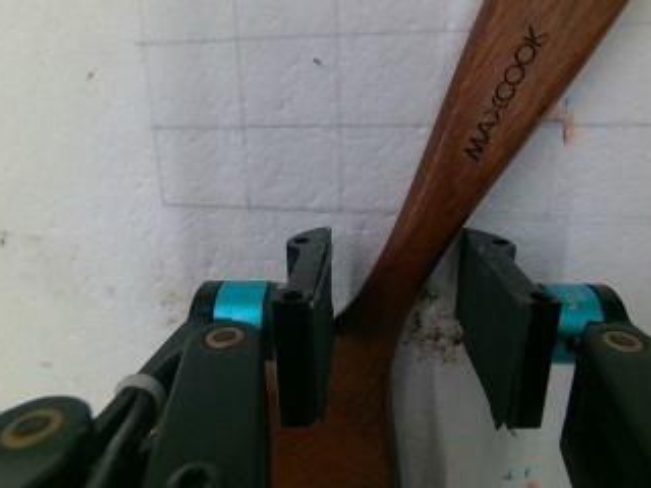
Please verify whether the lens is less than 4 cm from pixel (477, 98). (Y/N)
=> N.
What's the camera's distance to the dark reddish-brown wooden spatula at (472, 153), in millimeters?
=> 87 mm.
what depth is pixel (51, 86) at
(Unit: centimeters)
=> 11.8 cm.
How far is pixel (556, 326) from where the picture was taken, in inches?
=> 2.5 in.
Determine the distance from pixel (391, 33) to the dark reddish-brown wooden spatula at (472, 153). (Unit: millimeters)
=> 33 mm.
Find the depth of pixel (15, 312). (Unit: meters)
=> 0.141 m.
